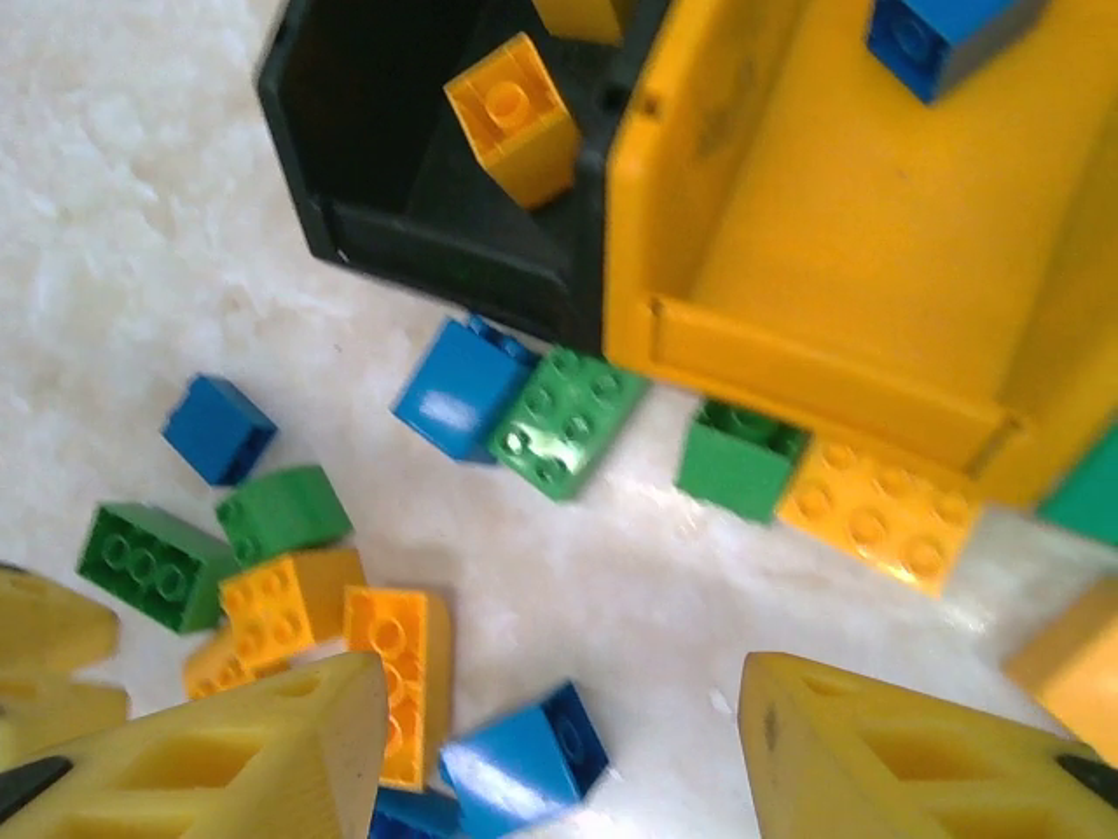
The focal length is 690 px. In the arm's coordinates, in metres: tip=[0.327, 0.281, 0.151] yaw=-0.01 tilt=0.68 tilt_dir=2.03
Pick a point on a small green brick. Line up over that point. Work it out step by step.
Small green brick: pixel (577, 401)
Spot straight below the gripper: (707, 594)
Error right in the image ≈ -0.038 m
Error up in the image ≈ 0.063 m
Image right, in the arm's axes = (cos(yaw), sin(yaw)) = (cos(-0.01), sin(-0.01)) = (1.000, -0.010)
Image up, in the arm's axes = (-sin(yaw), cos(yaw)) = (0.010, 1.000)
Move = error right × image right + error up × image up = -0.038 × (1.000, -0.010) + 0.063 × (0.010, 1.000) = (-0.037, 0.063) m
New position = tip + move = (0.327, 0.281) + (-0.037, 0.063) = (0.290, 0.344) m
Length of the move = √((-0.037)² + 0.063²) = 0.073 m
Lined up before moving (within 0.02 m)? 0.073 ≥ 0.02, so no
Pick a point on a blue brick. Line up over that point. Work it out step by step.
Blue brick: pixel (219, 432)
Spot straight below the gripper: (707, 594)
Error right in the image ≈ -0.191 m
Error up in the image ≈ 0.060 m
Image right, in the arm's axes = (cos(yaw), sin(yaw)) = (cos(-0.01), sin(-0.01)) = (1.000, -0.010)
Image up, in the arm's axes = (-sin(yaw), cos(yaw)) = (0.010, 1.000)
Move = error right × image right + error up × image up = -0.191 × (1.000, -0.010) + 0.060 × (0.010, 1.000) = (-0.190, 0.062) m
New position = tip + move = (0.327, 0.281) + (-0.190, 0.062) = (0.137, 0.343) m
Length of the move = √((-0.190)² + 0.062²) = 0.200 m
Lined up before moving (within 0.02 m)? 0.200 ≥ 0.02, so no
